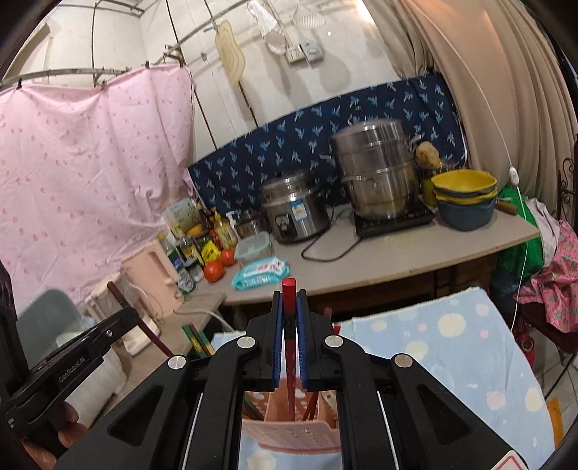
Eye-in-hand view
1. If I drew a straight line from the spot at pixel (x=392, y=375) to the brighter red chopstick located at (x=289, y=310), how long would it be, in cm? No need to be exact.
The distance is about 6 cm.
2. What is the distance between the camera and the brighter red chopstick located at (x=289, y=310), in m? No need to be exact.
It's roughly 0.11 m from the lens.
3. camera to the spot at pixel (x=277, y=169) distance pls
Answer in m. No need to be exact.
Estimated at 1.07 m.
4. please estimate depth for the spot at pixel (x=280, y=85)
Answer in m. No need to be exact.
Around 0.96 m.
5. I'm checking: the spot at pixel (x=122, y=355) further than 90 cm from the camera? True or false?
false
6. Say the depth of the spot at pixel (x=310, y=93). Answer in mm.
The spot at pixel (x=310, y=93) sits about 955 mm away.
